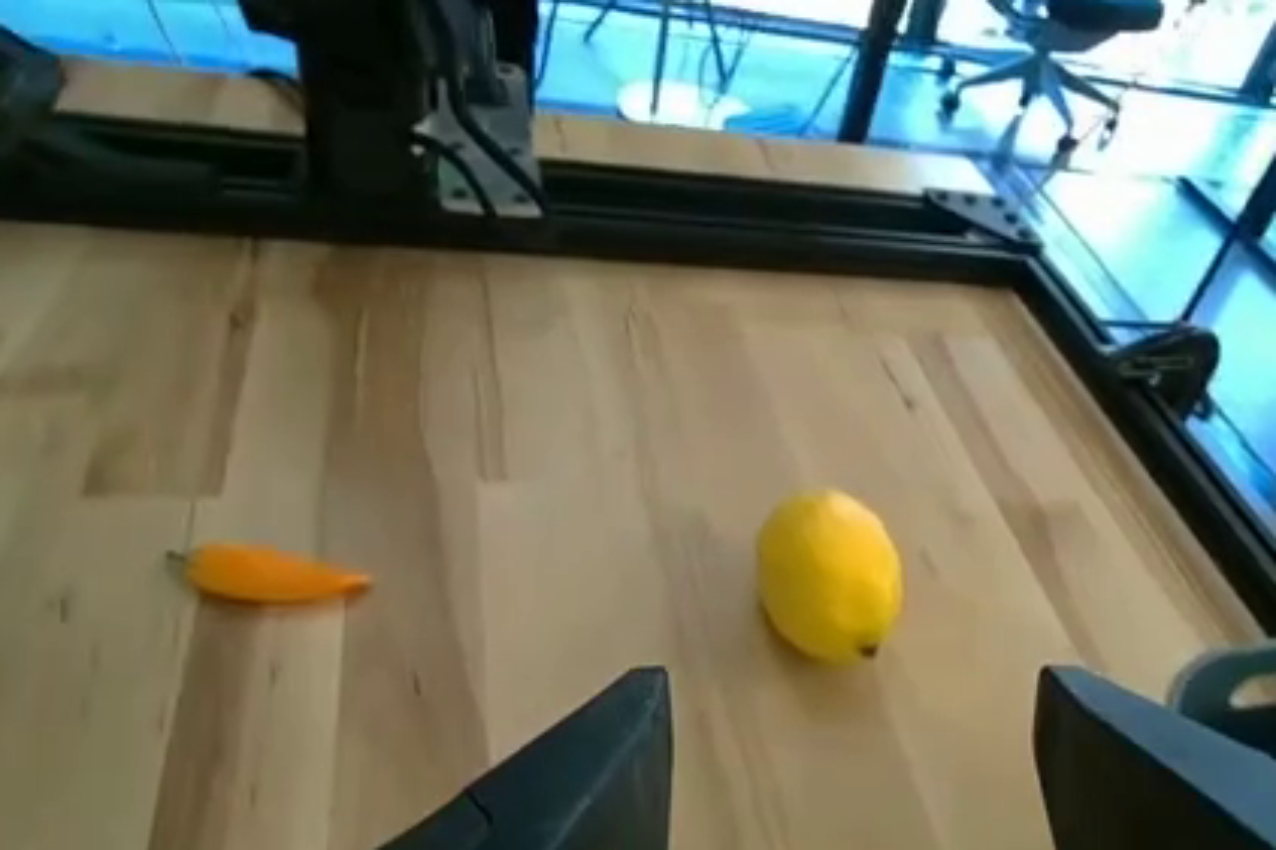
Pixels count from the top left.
Q1. Pushed sideways the short way to the frame's border, which border does the small orange pepper located at x=240, y=573 hit, right or left?
A1. left

Q2. Split the photo with one vertical cut so the lemon located at x=826, y=552 and the small orange pepper located at x=240, y=573 land in different parts: is the lemon located at x=826, y=552 in the left or right part?
A2. right

